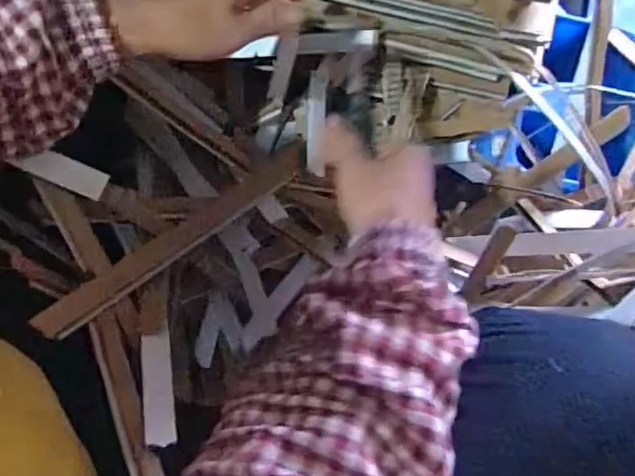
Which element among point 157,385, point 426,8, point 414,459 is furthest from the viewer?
point 426,8

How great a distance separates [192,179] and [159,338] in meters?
0.164

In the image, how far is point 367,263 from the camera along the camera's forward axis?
30.1 cm

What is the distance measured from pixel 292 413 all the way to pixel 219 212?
0.684ft

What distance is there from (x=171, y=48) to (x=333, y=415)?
24.7cm

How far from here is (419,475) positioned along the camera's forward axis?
0.268 m

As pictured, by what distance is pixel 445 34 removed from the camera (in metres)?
0.523

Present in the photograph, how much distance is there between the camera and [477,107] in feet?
1.821

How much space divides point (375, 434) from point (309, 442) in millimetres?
31

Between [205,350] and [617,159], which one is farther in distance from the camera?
[617,159]

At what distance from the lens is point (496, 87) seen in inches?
21.95

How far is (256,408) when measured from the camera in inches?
11.72

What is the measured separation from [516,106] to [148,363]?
0.391 metres

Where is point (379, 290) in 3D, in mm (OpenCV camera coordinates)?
(31, 26, 292)

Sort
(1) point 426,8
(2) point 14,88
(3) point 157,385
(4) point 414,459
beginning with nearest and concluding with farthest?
(4) point 414,459, (2) point 14,88, (3) point 157,385, (1) point 426,8

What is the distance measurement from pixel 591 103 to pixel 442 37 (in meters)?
0.156

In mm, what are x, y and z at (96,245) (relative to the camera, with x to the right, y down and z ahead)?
(-153, 5, 401)

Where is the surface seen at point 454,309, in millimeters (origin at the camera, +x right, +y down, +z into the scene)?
(70, 37, 298)

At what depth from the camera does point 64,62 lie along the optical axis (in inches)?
13.25

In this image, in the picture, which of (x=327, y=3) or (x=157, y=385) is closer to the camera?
(x=157, y=385)

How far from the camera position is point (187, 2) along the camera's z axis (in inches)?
14.43

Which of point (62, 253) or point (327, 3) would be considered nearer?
point (62, 253)

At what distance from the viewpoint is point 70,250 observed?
38.9 centimetres
